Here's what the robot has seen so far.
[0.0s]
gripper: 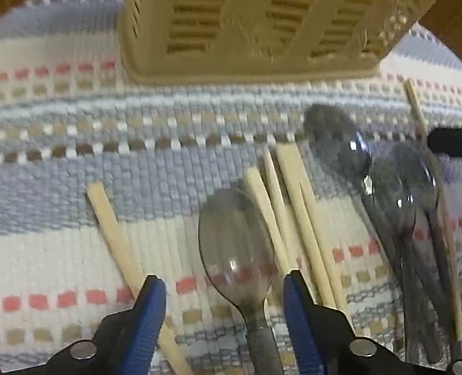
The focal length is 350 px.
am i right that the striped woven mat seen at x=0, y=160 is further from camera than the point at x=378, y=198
No

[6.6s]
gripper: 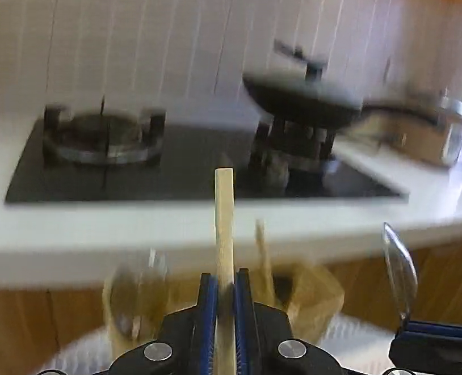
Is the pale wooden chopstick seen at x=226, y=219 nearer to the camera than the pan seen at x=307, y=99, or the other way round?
The pale wooden chopstick

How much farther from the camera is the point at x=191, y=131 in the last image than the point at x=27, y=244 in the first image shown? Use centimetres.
65.9 cm

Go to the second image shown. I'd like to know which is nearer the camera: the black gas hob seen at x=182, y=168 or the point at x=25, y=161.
The point at x=25, y=161

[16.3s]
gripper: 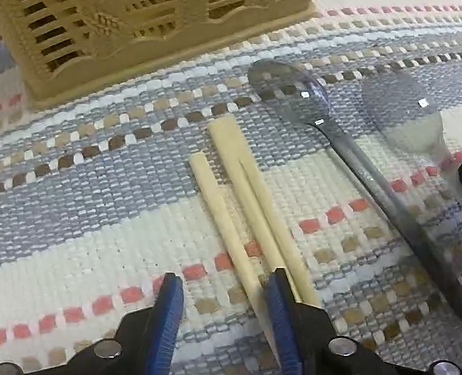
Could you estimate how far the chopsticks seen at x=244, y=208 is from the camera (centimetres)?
Around 14.3 cm

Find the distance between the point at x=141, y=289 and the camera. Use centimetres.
Around 12.6 cm

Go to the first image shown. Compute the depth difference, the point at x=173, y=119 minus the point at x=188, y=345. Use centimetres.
Around 4.3 cm

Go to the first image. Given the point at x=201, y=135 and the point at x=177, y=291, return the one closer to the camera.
The point at x=177, y=291

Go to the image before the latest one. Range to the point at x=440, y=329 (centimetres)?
Around 13.1 cm

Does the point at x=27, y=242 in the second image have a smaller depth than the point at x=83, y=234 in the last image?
No

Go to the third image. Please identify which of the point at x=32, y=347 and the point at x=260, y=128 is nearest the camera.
The point at x=32, y=347

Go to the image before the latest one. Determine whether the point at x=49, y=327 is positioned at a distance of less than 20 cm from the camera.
No

